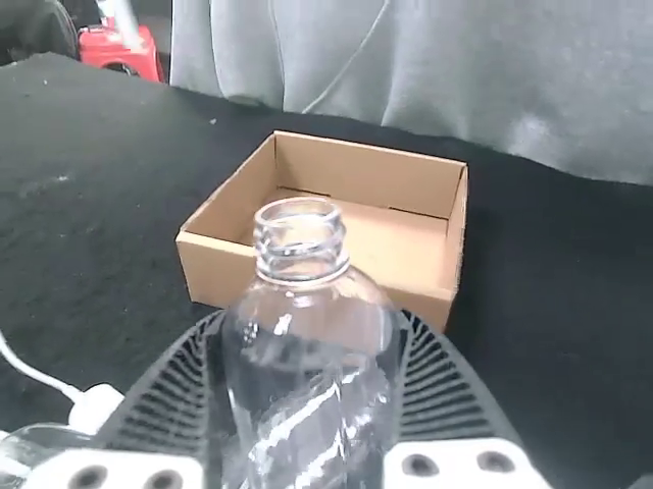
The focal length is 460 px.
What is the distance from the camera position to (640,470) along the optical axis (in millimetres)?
213

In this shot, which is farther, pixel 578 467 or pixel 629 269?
pixel 629 269

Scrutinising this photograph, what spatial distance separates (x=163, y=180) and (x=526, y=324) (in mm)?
315

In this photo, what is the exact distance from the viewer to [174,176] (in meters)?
0.420

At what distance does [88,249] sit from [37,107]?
0.981ft

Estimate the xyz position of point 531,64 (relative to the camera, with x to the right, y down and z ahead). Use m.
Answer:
(0.181, -0.152, 0.400)

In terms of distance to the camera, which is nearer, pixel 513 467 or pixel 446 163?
pixel 513 467

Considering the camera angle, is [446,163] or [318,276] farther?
[446,163]

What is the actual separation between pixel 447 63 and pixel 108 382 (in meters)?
0.386

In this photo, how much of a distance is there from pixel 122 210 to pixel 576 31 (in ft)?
1.284

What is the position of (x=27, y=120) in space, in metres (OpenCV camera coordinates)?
(-0.326, -0.133, 0.513)

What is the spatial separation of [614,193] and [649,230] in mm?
53

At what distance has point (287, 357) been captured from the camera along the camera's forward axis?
0.103 metres

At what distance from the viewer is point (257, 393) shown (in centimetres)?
10.5

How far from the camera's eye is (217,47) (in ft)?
1.790

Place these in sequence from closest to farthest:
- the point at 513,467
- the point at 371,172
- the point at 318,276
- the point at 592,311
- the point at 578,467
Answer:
the point at 513,467 → the point at 318,276 → the point at 578,467 → the point at 592,311 → the point at 371,172

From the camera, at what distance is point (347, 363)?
0.102 metres

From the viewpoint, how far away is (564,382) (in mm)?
249

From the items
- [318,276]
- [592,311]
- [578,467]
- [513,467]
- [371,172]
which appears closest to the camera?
[513,467]

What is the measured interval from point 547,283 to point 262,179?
22.9cm

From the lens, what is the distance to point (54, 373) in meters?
0.259

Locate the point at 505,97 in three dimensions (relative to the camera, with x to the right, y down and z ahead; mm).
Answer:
(171, -133, 430)

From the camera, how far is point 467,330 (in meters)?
0.279
